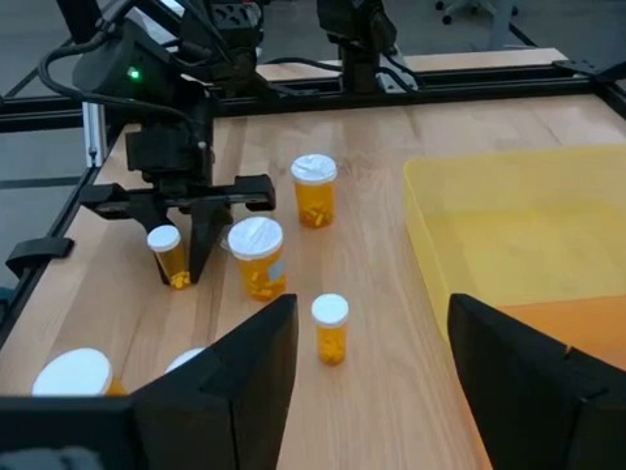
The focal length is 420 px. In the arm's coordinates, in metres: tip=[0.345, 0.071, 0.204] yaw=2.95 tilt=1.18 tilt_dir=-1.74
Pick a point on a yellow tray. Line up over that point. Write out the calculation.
Yellow tray: pixel (562, 223)
Going straight down, the gripper lands: below the picture
Gap right in the picture ~ 0.219 m
Gap up in the picture ~ 0.268 m
Picture right, in the arm's axes = (cos(yaw), sin(yaw)) = (cos(2.95), sin(2.95)) = (-0.982, 0.190)
Picture up, in the arm's axes = (-sin(yaw), cos(yaw)) = (-0.190, -0.982)
Move = gap right * picture right + gap up * picture up = 0.219 * (-0.982, 0.190) + 0.268 * (-0.190, -0.982) = (-0.266, -0.222) m
Target = tip + move = (0.345, 0.071) + (-0.266, -0.222) = (0.079, -0.151) m
Distance to move = sqrt((-0.266)**2 + (-0.222)**2) = 0.346 m
Lined up before the move (within 0.02 m)? 0.346 >= 0.02, so no
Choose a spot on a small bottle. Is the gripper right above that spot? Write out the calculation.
Small bottle: pixel (313, 170)
Going straight down, the gripper lands: below the picture
Gap right in the picture ~ -0.038 m
Gap up in the picture ~ 0.281 m
Picture right, in the arm's axes = (cos(yaw), sin(yaw)) = (cos(2.95), sin(2.95)) = (-0.982, 0.190)
Picture up, in the arm's axes = (-sin(yaw), cos(yaw)) = (-0.190, -0.982)
Move = gap right * picture right + gap up * picture up = -0.038 * (-0.982, 0.190) + 0.281 * (-0.190, -0.982) = (-0.016, -0.283) m
Target = tip + move = (0.345, 0.071) + (-0.016, -0.283) = (0.329, -0.212) m
Distance to move = sqrt((-0.016)**2 + (-0.283)**2) = 0.283 m
Lined up (within 0.02 m)? 0.283 >= 0.02, so no
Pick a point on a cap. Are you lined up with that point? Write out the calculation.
Cap: pixel (256, 235)
Going straight down, the gripper lands: below the picture
Gap right in the picture ~ -0.084 m
Gap up in the picture ~ 0.192 m
Picture right, in the arm's axes = (cos(yaw), sin(yaw)) = (cos(2.95), sin(2.95)) = (-0.982, 0.190)
Picture up, in the arm's axes = (-sin(yaw), cos(yaw)) = (-0.190, -0.982)
Move = gap right * picture right + gap up * picture up = -0.084 * (-0.982, 0.190) + 0.192 * (-0.190, -0.982) = (0.046, -0.205) m
Target = tip + move = (0.345, 0.071) + (0.046, -0.205) = (0.391, -0.134) m
Distance to move = sqrt(0.046**2 + (-0.205)**2) = 0.210 m
Lined up (within 0.02 m)? 0.210 >= 0.02, so no
